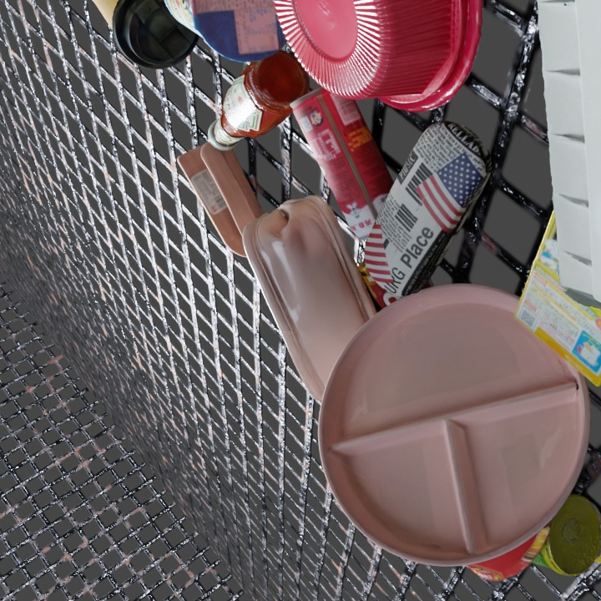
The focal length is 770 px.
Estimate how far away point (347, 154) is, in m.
0.647
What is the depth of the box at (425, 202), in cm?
62.0
